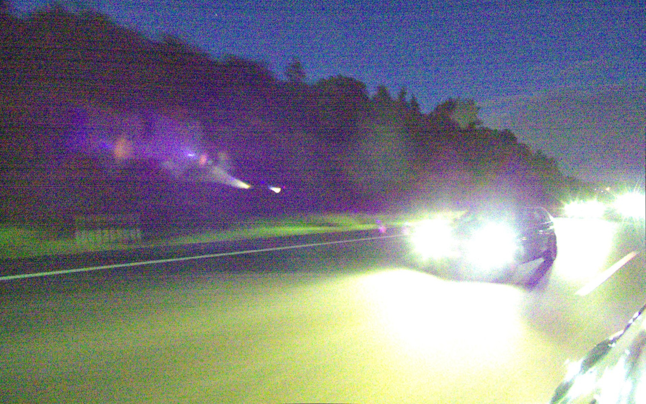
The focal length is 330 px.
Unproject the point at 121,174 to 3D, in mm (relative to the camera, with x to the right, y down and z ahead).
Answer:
(-8984, -1032, 15265)

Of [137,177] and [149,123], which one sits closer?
[137,177]

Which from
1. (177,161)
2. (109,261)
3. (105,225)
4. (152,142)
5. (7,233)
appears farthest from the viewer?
(177,161)

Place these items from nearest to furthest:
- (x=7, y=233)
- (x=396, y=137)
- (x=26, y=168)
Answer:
1. (x=7, y=233)
2. (x=26, y=168)
3. (x=396, y=137)

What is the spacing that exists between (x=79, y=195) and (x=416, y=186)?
26.0 m

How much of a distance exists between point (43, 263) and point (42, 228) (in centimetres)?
532

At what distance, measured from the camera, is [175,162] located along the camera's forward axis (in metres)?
18.1

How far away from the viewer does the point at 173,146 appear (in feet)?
59.6

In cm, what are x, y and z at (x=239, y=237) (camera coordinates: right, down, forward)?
(-306, 144, 1289)

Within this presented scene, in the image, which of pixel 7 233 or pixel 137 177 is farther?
pixel 137 177

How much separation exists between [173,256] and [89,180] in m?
8.35

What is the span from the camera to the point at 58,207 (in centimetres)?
1279

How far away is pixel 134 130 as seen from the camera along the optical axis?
55.4 feet

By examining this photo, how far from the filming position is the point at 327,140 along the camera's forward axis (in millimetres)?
31901

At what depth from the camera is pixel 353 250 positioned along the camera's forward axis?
390 inches

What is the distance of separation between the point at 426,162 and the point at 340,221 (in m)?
19.8

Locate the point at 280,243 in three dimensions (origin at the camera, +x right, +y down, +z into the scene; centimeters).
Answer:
(-130, 148, 1130)

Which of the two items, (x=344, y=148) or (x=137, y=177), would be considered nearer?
(x=137, y=177)

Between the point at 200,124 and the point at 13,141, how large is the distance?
8949 millimetres

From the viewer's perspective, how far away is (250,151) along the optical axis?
21.3 m

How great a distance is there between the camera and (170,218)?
15.0 meters

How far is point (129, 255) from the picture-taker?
8966mm

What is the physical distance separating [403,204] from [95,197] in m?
20.4
